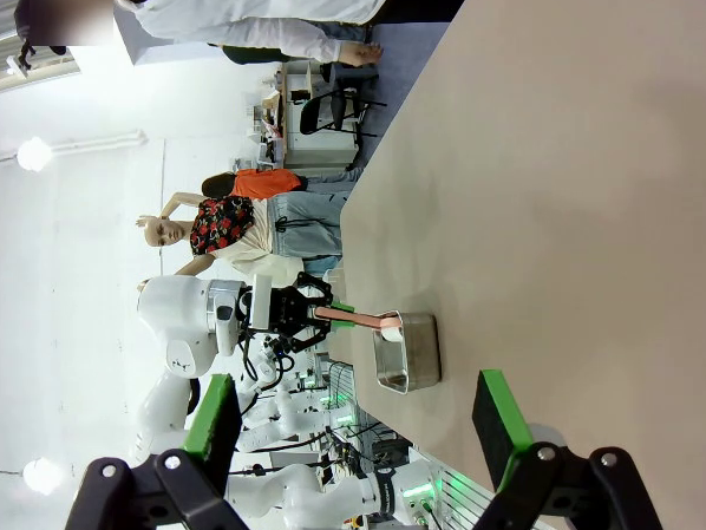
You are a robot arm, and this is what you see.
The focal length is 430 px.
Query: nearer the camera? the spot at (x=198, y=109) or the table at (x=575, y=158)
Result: table at (x=575, y=158)
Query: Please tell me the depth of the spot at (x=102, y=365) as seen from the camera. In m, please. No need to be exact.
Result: 4.22
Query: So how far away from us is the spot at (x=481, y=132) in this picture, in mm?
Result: 459
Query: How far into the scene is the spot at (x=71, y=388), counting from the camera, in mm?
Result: 4070
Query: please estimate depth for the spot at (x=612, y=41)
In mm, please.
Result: 249
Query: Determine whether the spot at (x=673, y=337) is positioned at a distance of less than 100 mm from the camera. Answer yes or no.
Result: no
